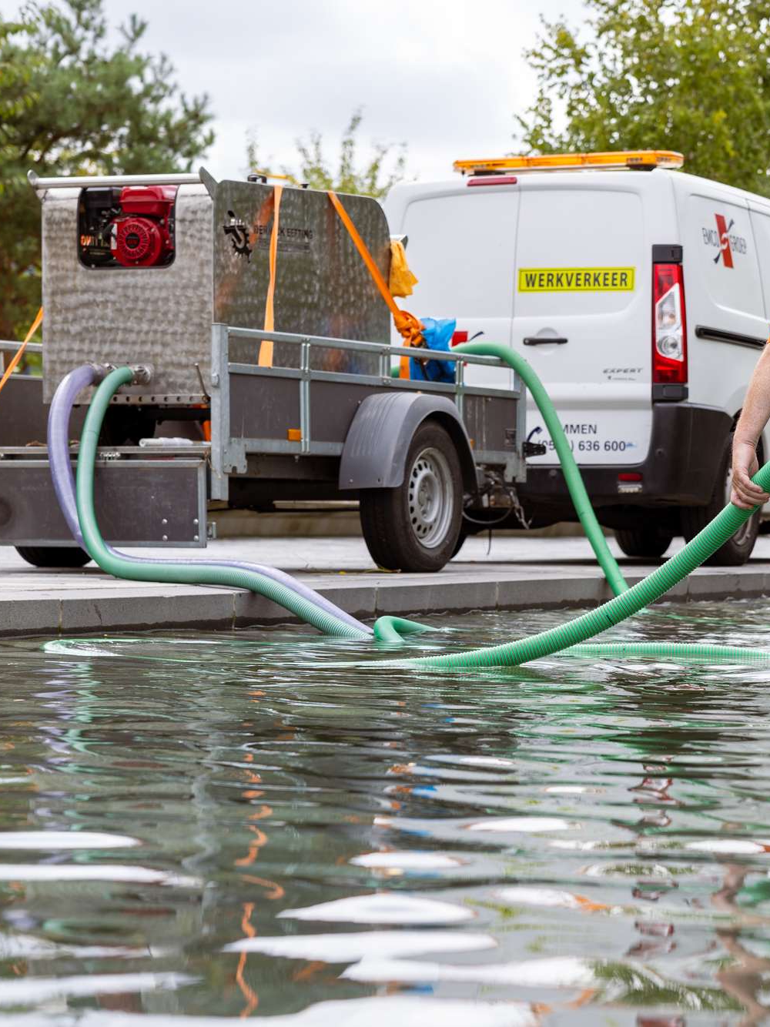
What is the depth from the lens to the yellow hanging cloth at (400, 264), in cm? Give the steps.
Edges: (404, 237), (403, 297)
Actual span across the view ~ 35.7 cm
Apparent span = sqrt((404 - 403)**2 + (297 - 237)**2) = 60 px
Focal length ~ 2070 px
Distance from the camera = focal length * actual span / apparent span = 2070 * 35.7 / 60 = 1231.7 cm
